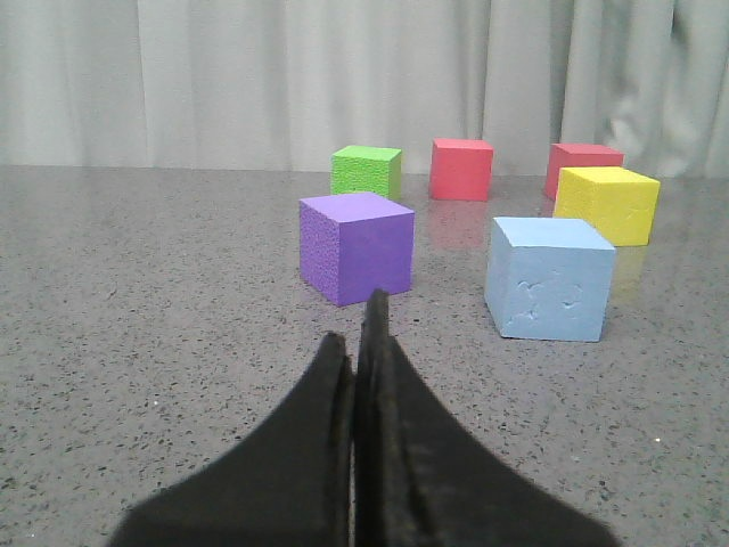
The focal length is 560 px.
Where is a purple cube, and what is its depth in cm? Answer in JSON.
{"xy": [358, 236], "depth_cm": 36.0}
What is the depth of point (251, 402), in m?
0.270
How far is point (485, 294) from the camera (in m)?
0.386
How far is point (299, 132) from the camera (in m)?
0.736
